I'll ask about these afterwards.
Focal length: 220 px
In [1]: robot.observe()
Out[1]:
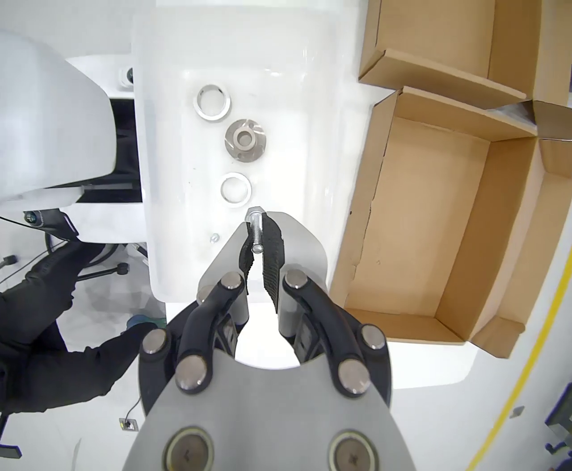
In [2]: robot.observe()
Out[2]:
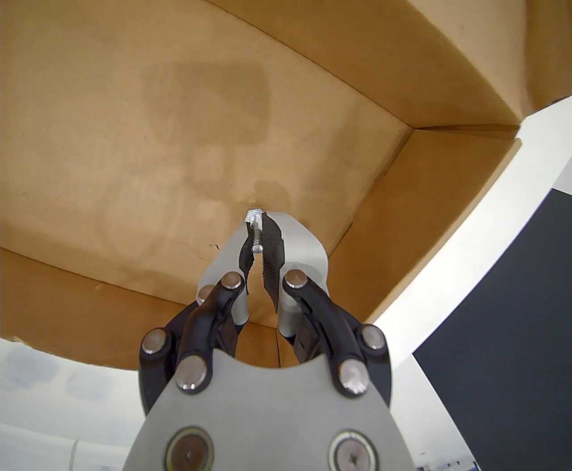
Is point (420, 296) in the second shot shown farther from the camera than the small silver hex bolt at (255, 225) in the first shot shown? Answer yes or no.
yes
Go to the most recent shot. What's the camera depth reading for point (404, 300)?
21.0 centimetres
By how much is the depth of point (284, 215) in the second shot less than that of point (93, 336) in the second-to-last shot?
105.6 centimetres
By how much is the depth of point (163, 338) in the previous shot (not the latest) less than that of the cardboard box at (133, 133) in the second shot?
5.6 centimetres
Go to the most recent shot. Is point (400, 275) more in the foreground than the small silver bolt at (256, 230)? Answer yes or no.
yes
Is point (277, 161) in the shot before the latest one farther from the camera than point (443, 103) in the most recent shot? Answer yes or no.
yes
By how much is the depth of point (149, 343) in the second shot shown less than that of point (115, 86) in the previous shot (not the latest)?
56.3 centimetres
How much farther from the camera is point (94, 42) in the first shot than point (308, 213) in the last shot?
70.8 centimetres
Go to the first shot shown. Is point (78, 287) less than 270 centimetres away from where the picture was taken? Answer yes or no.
yes
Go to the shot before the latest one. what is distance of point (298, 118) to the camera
29.2 centimetres
